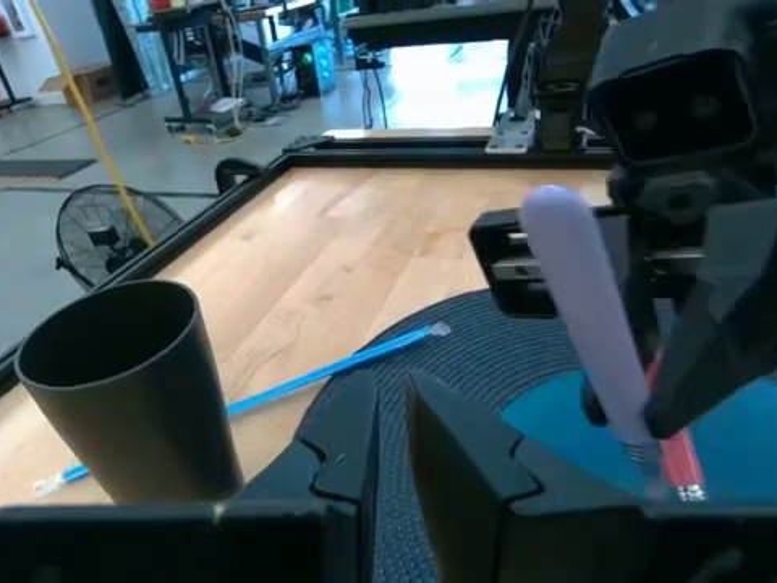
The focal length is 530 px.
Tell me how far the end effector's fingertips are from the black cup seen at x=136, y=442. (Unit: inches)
5.6
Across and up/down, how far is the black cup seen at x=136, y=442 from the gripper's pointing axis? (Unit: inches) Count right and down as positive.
(-3.6, 2.9)
